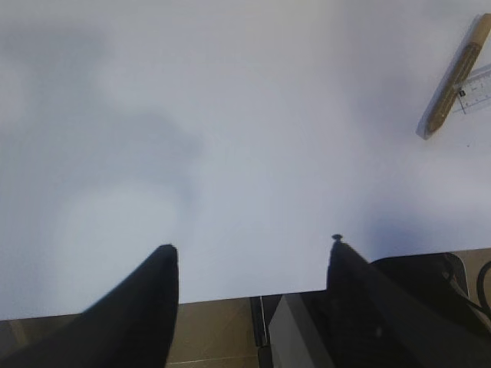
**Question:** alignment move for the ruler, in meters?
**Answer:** I'd say 0.211 metres to the right and 0.014 metres up.

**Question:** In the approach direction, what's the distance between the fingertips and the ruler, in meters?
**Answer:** 0.263 metres.

